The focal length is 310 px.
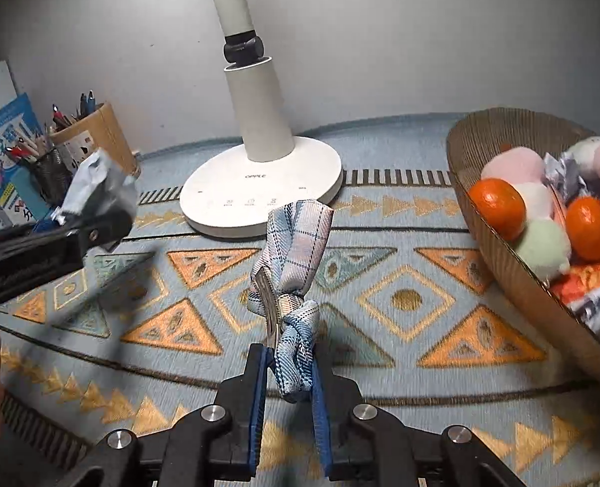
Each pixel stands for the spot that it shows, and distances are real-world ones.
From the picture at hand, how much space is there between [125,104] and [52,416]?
0.392 metres

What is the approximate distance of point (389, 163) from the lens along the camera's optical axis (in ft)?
0.982

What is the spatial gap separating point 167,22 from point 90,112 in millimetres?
147

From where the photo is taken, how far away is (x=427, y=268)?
0.199 metres

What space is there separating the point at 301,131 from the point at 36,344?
37.4 cm

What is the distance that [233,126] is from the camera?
36.9 centimetres

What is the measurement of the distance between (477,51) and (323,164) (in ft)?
0.746

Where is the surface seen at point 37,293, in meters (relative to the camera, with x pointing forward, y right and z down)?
(0.252, -0.297, 0.049)

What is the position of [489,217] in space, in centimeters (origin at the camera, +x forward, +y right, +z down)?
(14.7, 10.5, -1.7)

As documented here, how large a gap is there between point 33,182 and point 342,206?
1.637 ft

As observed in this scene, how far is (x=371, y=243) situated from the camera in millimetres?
223

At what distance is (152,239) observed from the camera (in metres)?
0.274

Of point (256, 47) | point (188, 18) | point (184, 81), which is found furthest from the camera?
point (184, 81)

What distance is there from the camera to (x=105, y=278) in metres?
0.246

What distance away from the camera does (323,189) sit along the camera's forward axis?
252 millimetres

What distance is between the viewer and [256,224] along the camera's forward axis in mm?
235

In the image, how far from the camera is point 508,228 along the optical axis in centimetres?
14.5

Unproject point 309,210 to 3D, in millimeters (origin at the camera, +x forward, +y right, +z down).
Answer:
(130, 4, -14)

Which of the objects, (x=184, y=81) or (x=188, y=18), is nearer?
(x=188, y=18)

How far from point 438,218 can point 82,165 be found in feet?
0.869

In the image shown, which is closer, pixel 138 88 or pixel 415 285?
pixel 415 285

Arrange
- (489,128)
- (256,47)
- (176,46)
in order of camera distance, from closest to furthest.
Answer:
(489,128)
(256,47)
(176,46)

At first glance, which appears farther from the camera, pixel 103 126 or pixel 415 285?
pixel 103 126
